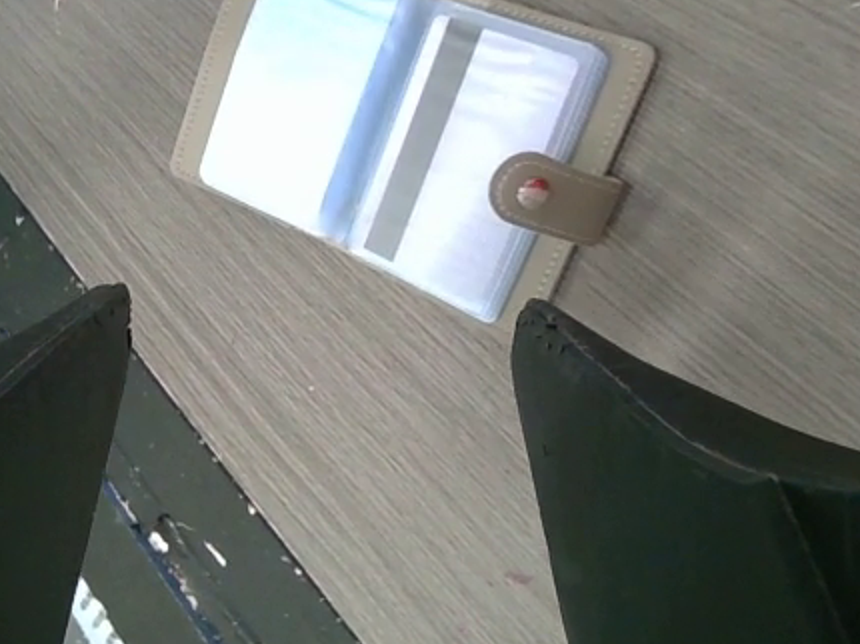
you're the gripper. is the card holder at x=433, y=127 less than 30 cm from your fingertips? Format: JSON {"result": true}
